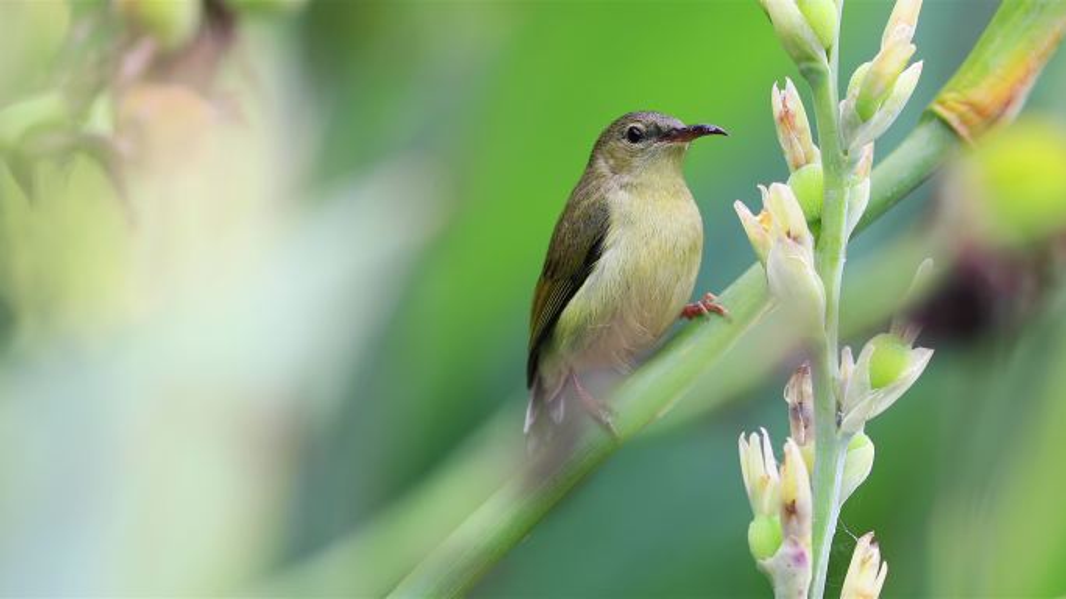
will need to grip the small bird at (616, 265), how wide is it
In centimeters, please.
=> 4.4
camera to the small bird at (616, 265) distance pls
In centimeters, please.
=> 55.9
